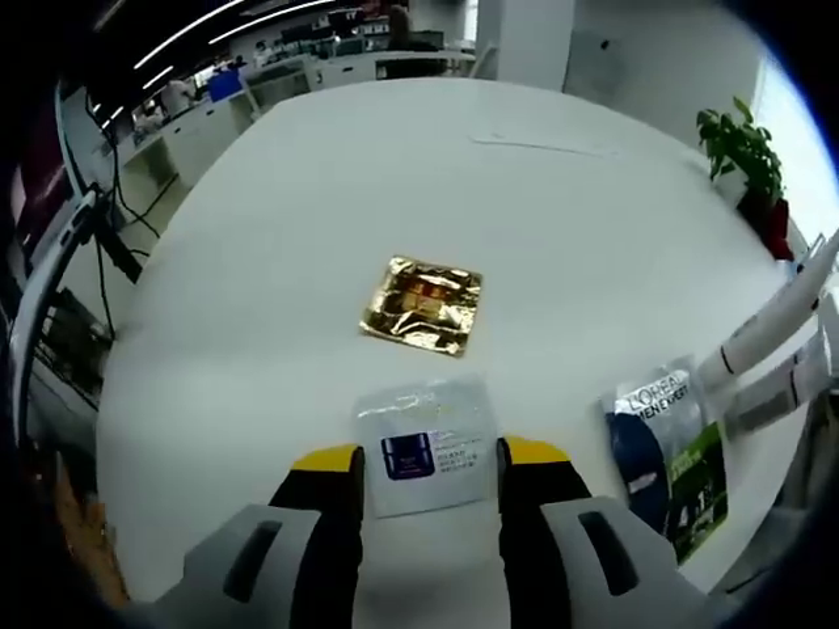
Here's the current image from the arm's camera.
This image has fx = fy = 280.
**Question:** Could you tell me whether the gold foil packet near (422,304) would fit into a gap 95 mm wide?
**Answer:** Yes

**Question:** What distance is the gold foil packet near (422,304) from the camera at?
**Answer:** About 6.9 in

